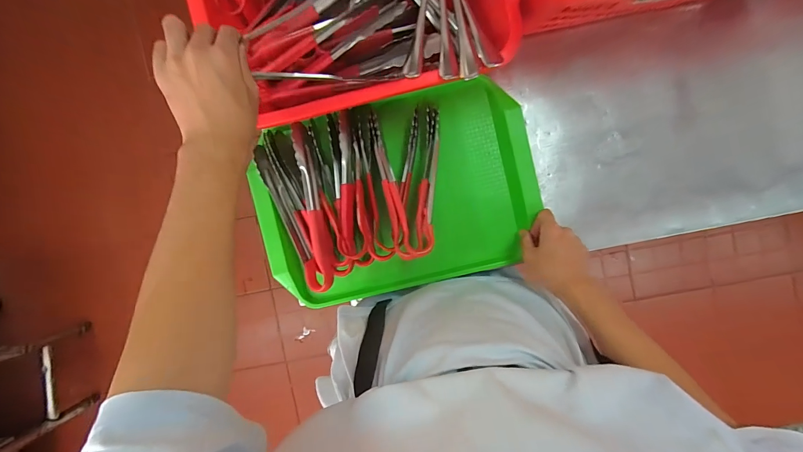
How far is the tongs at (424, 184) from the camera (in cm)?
48.6
